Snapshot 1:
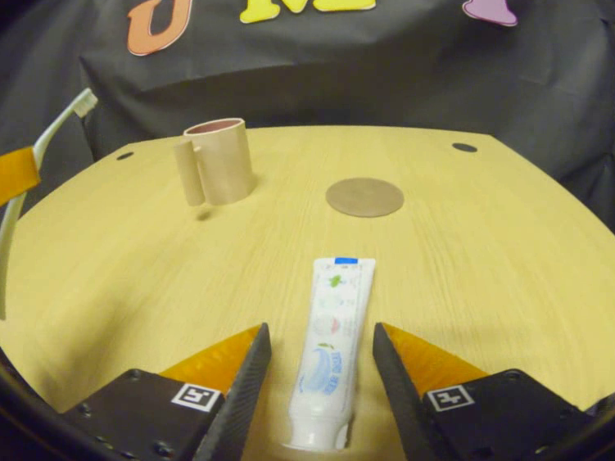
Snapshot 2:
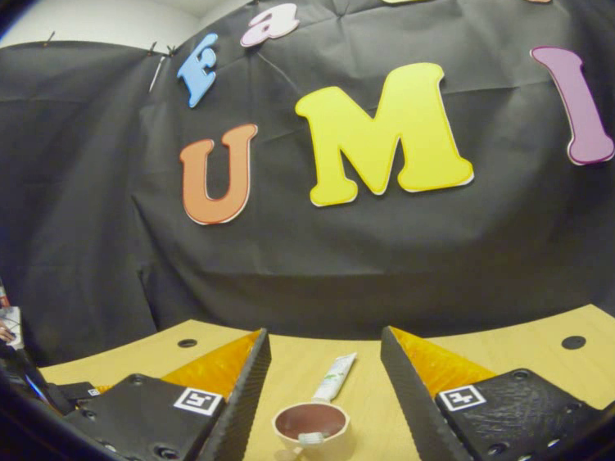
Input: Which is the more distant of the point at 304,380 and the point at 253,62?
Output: The point at 253,62
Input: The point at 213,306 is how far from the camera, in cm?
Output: Approx. 74.3 cm
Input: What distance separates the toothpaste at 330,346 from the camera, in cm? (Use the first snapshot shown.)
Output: Approx. 14.3 cm
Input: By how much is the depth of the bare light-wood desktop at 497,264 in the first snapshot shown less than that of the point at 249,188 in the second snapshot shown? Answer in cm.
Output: 45.3 cm
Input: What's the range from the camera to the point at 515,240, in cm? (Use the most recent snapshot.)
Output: Approx. 39.6 cm
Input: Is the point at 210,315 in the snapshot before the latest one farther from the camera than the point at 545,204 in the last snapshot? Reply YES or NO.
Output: NO
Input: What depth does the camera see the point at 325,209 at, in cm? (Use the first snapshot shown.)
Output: Approx. 28.7 cm
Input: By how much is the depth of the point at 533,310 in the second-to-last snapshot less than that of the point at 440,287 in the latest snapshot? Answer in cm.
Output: 34.2 cm
